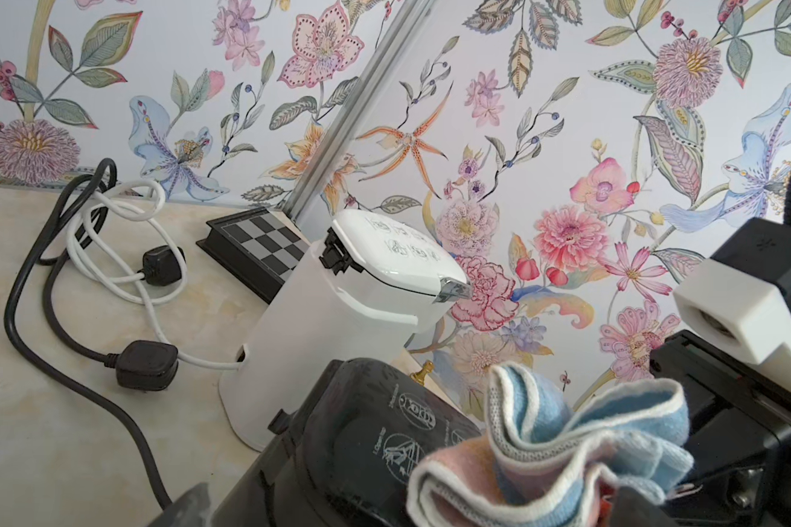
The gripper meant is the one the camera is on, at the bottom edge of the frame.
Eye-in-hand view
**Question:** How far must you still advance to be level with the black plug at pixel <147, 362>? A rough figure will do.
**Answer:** 9 inches

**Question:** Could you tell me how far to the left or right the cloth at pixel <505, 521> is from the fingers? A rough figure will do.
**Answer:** 1 inch to the right

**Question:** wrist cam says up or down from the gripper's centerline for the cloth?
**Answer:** down

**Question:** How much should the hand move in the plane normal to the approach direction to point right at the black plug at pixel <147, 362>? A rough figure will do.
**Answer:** 9 inches to the left, 5 inches down

